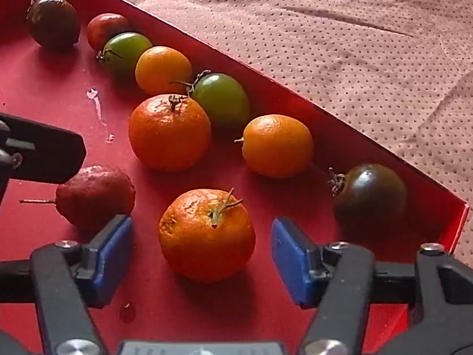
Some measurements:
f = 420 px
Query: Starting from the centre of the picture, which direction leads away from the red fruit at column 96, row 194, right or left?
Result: right
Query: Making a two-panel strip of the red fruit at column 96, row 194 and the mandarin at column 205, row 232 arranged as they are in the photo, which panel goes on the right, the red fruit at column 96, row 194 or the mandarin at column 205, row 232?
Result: the mandarin
